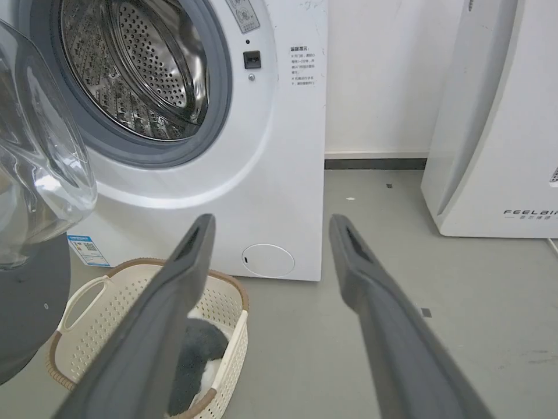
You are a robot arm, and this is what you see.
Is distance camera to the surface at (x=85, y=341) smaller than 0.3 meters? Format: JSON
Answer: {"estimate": false}
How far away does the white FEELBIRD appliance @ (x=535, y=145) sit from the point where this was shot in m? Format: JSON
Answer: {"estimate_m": 0.531}
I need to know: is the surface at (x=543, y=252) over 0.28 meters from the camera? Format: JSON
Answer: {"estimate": true}
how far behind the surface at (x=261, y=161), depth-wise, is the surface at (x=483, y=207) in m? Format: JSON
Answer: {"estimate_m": 0.197}
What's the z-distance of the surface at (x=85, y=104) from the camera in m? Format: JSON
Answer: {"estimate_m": 0.506}
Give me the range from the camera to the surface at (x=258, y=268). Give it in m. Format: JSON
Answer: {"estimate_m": 0.622}
